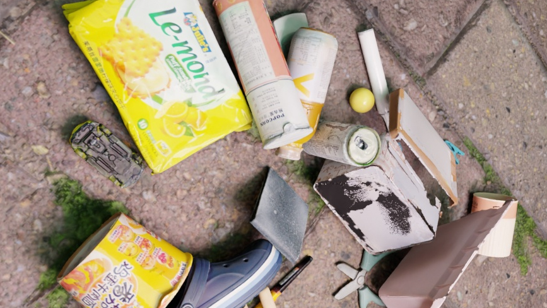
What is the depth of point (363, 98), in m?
0.914
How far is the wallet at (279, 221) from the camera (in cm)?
85.3
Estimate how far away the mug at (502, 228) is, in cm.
110.0
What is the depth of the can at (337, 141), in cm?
85.5
